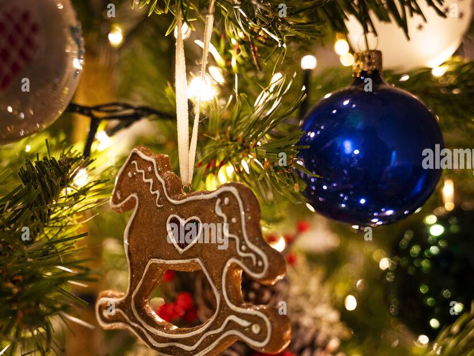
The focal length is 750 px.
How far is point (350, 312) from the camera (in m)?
0.49
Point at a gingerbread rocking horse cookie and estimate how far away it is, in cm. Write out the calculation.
Location: (192, 248)
Endpoints: (131, 151), (259, 351)
Span in pixels = sqrt((259 - 131)^2 + (351 - 151)^2) = 237 px
Actual span ≈ 8.8 cm
Depth = focal length * actual span / span in pixels = 750 * 8.8 / 237 = 27.8 cm
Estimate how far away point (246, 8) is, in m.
0.27
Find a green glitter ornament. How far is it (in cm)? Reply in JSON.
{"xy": [449, 265], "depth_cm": 38.8}
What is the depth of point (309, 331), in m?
0.40
